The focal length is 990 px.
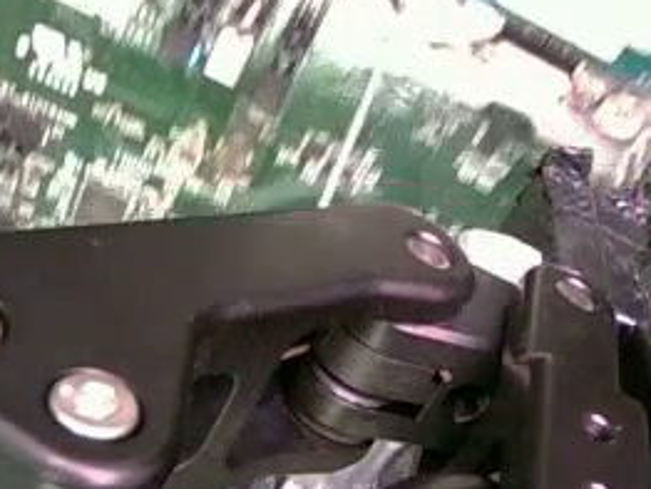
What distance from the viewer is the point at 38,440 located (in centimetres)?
6.9

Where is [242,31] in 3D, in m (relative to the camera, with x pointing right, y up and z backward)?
(-0.016, 0.044, -0.210)

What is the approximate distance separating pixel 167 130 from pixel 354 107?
4.5 cm

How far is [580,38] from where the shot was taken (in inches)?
8.03

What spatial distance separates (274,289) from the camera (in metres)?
0.096

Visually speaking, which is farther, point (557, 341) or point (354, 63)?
point (354, 63)

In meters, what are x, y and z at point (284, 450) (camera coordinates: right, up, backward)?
(-0.004, -0.022, -0.107)

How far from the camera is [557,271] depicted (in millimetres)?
125

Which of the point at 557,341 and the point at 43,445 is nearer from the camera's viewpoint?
the point at 43,445

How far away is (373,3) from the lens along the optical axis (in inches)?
8.46

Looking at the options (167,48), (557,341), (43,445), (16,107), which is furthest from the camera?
(16,107)

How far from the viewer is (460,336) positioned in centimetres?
11.3

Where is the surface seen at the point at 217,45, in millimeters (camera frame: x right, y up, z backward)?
(-21, 40, -208)

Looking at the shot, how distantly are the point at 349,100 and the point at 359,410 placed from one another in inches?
5.11

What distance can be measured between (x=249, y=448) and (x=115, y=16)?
147mm

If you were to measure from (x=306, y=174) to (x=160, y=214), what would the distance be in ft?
0.139

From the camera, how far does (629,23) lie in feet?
0.653

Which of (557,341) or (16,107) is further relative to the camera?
(16,107)

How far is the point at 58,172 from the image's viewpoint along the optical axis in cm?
25.4

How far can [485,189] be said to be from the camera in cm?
23.5

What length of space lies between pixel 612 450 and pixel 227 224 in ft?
0.146

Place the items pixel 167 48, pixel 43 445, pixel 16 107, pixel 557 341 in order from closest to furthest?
pixel 43 445 < pixel 557 341 < pixel 167 48 < pixel 16 107
